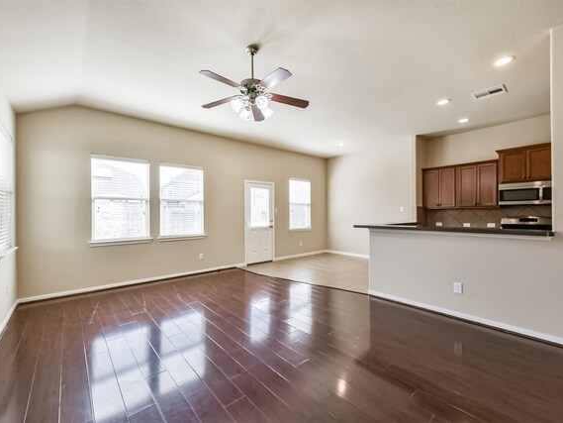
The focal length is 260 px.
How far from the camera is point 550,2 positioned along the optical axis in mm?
2145

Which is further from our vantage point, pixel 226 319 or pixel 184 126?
pixel 184 126

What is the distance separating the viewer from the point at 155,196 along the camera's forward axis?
15.7 feet

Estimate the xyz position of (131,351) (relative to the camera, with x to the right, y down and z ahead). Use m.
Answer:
(-1.41, 1.31, 2.41)

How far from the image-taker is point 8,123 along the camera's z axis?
3.24 meters

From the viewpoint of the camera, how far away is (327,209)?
8.13 meters

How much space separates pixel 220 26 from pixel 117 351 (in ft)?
10.3

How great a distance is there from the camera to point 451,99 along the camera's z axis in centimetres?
395

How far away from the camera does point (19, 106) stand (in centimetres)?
347

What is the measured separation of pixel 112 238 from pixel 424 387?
15.3 ft

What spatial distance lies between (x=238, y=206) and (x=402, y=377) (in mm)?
4673

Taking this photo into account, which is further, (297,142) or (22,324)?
(297,142)

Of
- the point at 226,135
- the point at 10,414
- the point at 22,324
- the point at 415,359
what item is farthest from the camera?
the point at 226,135

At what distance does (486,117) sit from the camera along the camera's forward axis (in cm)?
474

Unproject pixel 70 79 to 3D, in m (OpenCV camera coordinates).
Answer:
(-2.62, -1.63, 3.18)

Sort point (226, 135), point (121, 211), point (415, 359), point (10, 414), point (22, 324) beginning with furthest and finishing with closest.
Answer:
1. point (226, 135)
2. point (121, 211)
3. point (22, 324)
4. point (415, 359)
5. point (10, 414)

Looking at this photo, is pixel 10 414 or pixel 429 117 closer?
pixel 10 414

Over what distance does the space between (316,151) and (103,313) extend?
5891 mm

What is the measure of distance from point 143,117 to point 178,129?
2.20ft

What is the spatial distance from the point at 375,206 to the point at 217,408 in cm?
611

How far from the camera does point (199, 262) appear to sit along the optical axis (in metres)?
5.32

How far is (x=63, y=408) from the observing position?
5.56 ft

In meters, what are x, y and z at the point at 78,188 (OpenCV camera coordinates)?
(-3.19, -0.36, 4.02)
